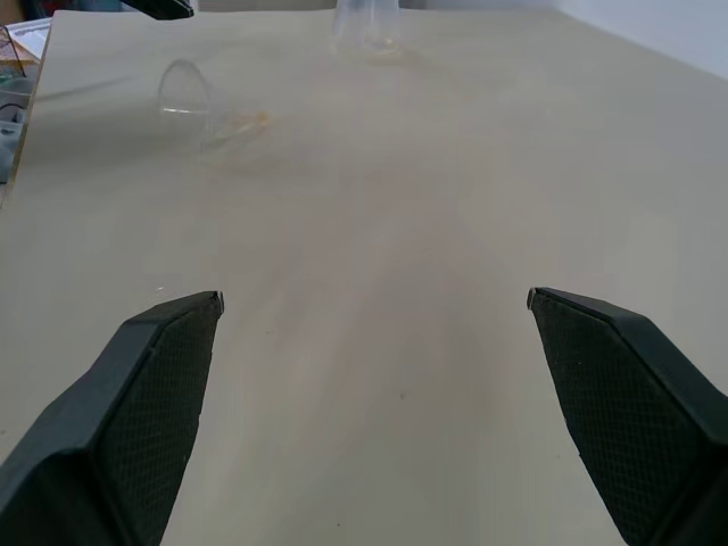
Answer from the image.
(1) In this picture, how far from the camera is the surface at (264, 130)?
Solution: Roughly 369 mm
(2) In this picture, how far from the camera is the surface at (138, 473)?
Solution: Roughly 63 mm
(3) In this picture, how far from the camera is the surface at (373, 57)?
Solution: Roughly 538 mm
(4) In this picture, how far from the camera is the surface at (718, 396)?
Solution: Roughly 60 mm
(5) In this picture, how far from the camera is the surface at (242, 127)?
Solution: Roughly 370 mm
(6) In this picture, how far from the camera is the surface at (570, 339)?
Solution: Roughly 85 mm
